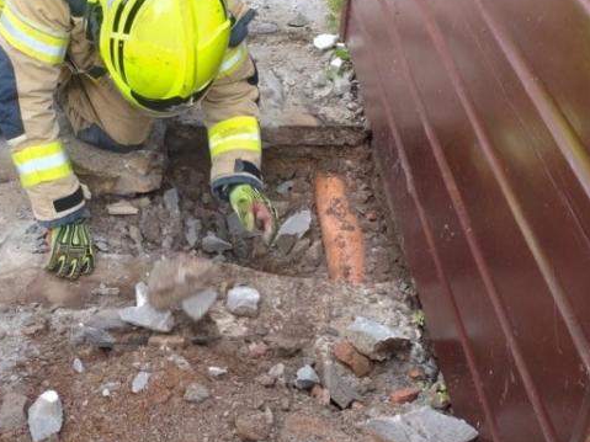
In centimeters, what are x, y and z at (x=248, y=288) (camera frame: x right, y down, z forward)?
(-15, 22, 317)

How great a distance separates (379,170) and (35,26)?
4.95 feet

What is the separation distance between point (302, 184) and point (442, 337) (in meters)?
1.44

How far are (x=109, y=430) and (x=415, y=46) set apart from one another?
5.32ft

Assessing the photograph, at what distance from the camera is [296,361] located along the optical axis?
2959 mm

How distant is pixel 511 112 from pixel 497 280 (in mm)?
413

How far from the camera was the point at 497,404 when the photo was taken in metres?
2.39

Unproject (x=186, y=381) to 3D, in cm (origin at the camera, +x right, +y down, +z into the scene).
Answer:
(-31, 45, 269)

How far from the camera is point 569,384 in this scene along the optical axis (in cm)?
193

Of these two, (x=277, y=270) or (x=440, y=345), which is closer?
(x=440, y=345)

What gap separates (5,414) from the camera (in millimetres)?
2648

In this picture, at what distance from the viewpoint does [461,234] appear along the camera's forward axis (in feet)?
8.99

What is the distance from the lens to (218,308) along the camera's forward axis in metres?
3.11

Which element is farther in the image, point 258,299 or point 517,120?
point 258,299

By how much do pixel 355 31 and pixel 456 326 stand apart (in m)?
2.15

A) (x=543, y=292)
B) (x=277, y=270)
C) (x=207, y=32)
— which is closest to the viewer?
(x=543, y=292)

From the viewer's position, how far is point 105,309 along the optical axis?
3120mm

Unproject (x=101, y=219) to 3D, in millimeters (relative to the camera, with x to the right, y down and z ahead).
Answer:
(-750, -5, 3711)

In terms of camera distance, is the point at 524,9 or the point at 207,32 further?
the point at 207,32

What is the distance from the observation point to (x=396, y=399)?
2.80m

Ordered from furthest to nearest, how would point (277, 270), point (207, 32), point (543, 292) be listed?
1. point (277, 270)
2. point (207, 32)
3. point (543, 292)

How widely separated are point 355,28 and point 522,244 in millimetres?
2510

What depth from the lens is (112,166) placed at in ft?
12.5
